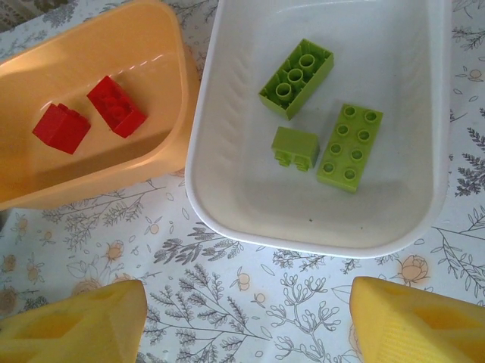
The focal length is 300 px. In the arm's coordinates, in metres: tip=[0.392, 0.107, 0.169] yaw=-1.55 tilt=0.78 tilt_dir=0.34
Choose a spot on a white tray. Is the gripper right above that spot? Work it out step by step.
White tray: pixel (389, 44)
Where the gripper would land: (305, 279)
Offset right in the picture ≈ 0.088 m
Offset up in the picture ≈ 0.193 m
Picture right, in the arm's axes = (cos(yaw), sin(yaw)) = (cos(-1.55), sin(-1.55)) = (0.021, -1.000)
Picture up, in the arm's axes = (-sin(yaw), cos(yaw)) = (1.000, 0.021)
Move = offset right * picture right + offset up * picture up = 0.088 * (0.021, -1.000) + 0.193 * (1.000, 0.021) = (0.195, -0.084) m
New position = tip + move = (0.392, 0.107) + (0.195, -0.084) = (0.587, 0.023) m
Distance to move = sqrt(0.195^2 + (-0.084)^2) = 0.212 m
Lined up (within 0.02 m)? 0.212 >= 0.02, so no
